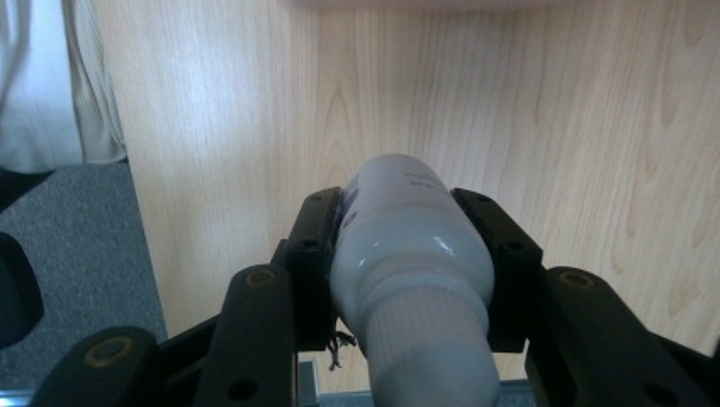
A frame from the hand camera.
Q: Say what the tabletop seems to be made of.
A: It seems to be made of wood or a wood-look laminate with a light grain.
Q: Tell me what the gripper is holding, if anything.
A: The gripper is holding a white bottle with a ribbed cap between its jaws.
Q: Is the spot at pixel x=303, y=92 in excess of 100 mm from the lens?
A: Yes
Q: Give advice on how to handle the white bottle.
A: Grip it firmly around the body without squeezing too hard, and keep it upright when setting it down in case the cap is loose.
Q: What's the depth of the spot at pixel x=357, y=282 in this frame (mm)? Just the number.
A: 72
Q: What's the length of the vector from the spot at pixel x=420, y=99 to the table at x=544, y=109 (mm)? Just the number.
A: 82
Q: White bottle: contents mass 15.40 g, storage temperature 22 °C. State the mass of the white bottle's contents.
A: 15.40 g
